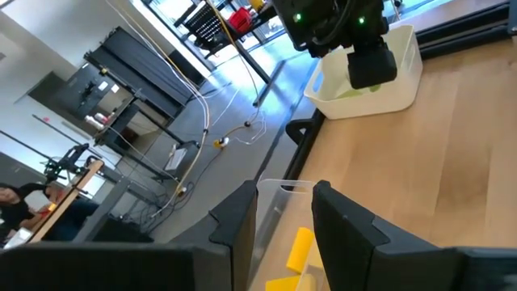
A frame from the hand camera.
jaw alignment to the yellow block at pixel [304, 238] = 5.5 cm to the right, 20.8 cm down
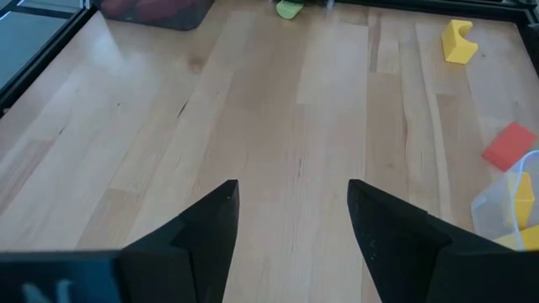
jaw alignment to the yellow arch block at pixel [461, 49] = 27.0 cm to the right, 5.8 cm up
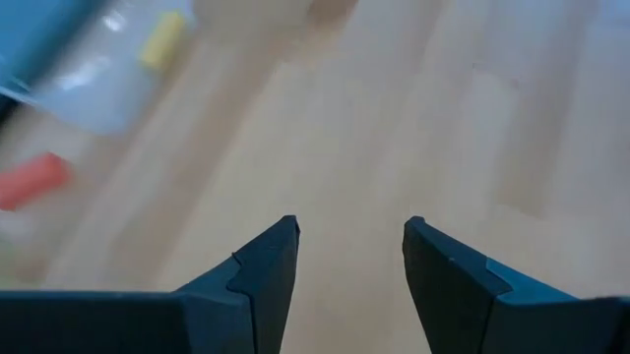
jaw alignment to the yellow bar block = 17.9 cm to the left, 7.4 cm up
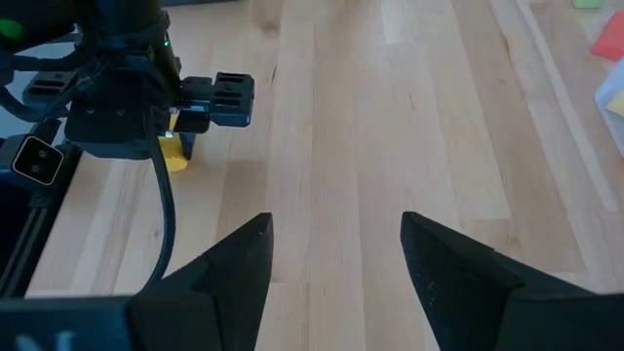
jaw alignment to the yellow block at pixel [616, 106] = 29.3 cm to the right, 1.0 cm up
